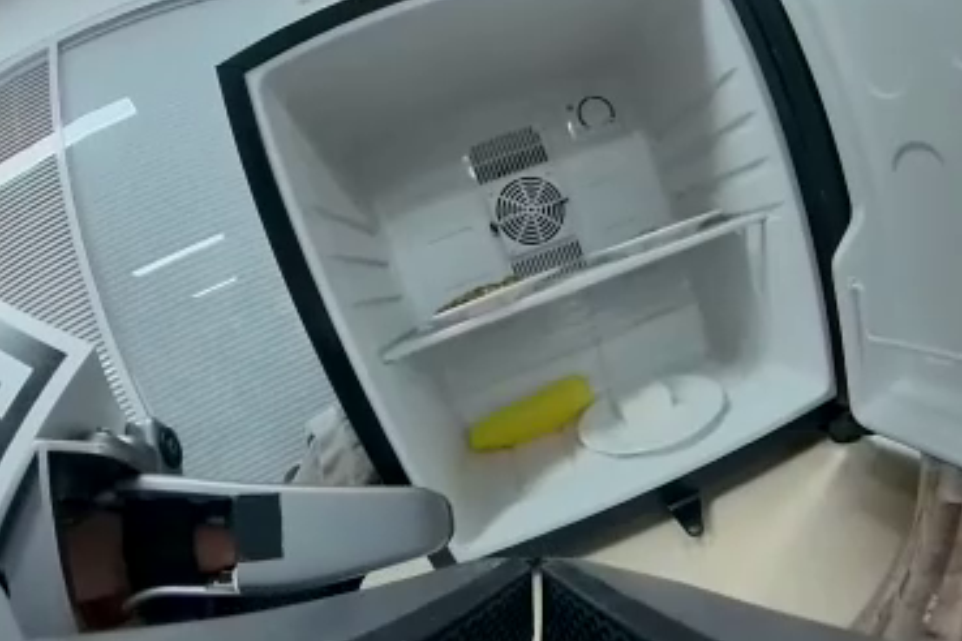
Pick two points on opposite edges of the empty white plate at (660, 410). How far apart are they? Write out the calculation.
Physical span ≈ 15.2 cm
Edges: (586, 447), (726, 391)
Span in the image = √((726 - 586)² + (447 - 391)²) = 151 px
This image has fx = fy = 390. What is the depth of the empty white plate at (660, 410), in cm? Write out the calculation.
Depth = focal length · physical span / span in the image = 390 · 15.2 / 151 = 39.3 cm
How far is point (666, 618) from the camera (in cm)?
7.1
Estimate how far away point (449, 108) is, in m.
0.384
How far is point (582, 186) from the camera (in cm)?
44.2
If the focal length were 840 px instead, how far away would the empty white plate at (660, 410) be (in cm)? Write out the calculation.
Depth = focal length · physical span / span in the image = 840 · 15.2 / 151 = 84.6 cm
